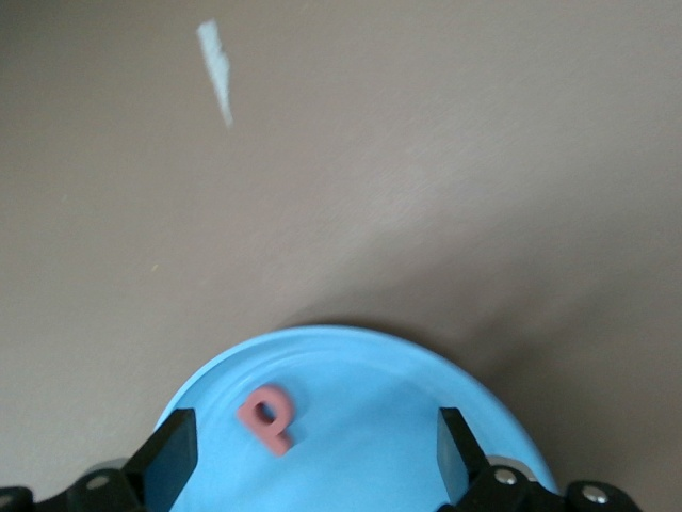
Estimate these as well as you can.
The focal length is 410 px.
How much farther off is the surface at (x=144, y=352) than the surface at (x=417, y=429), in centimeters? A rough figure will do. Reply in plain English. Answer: It's 3 cm deeper.
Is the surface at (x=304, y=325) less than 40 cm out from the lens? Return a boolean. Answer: true
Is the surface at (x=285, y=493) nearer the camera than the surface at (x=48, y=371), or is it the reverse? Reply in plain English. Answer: The surface at (x=285, y=493), it seems.
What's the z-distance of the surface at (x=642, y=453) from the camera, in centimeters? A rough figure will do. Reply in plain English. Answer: 18 cm.
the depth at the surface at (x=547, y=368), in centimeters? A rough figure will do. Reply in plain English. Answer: 18 cm from the camera.
